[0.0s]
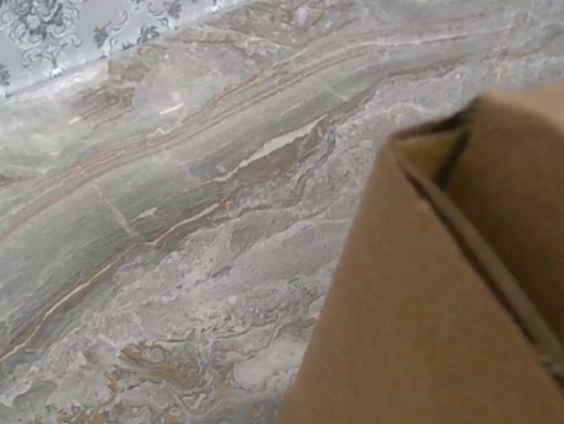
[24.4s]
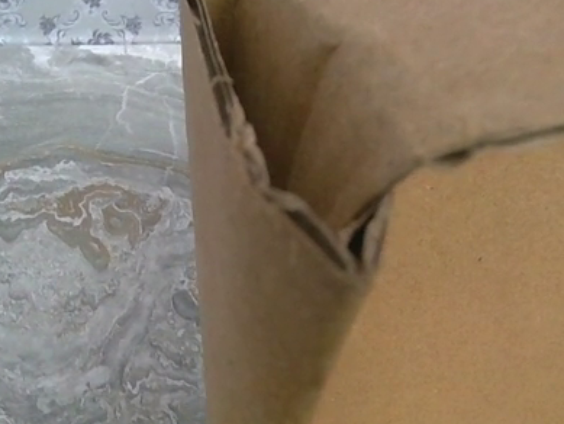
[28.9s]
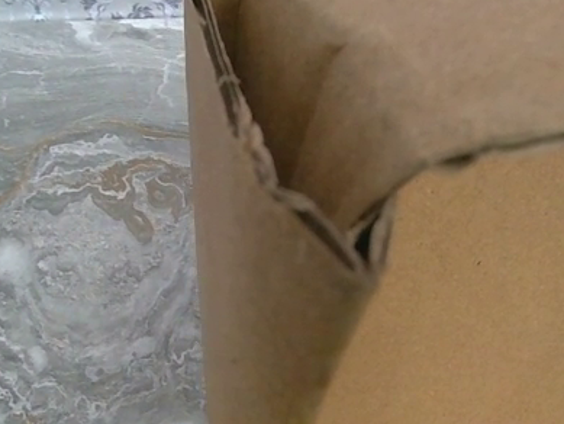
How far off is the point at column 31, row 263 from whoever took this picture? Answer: 230mm
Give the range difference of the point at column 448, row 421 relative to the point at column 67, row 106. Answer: -138mm
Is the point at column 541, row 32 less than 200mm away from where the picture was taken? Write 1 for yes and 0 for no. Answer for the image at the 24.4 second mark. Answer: 1
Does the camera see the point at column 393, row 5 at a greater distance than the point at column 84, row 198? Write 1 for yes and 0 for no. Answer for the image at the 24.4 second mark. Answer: 0
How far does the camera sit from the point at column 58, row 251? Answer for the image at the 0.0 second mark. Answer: 226mm
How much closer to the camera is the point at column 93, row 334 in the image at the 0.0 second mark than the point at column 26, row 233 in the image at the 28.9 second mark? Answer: 36mm
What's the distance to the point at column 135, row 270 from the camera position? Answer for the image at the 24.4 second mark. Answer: 244mm
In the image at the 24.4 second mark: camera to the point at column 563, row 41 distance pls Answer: 69mm
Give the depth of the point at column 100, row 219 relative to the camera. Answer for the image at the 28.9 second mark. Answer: 250mm
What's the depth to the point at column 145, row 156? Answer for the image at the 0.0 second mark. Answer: 267mm
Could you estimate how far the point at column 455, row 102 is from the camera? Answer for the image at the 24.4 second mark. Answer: 57mm
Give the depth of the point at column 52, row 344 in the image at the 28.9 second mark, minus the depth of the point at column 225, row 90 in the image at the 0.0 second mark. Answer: -94mm
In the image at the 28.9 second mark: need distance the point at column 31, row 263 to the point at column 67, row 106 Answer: 97mm
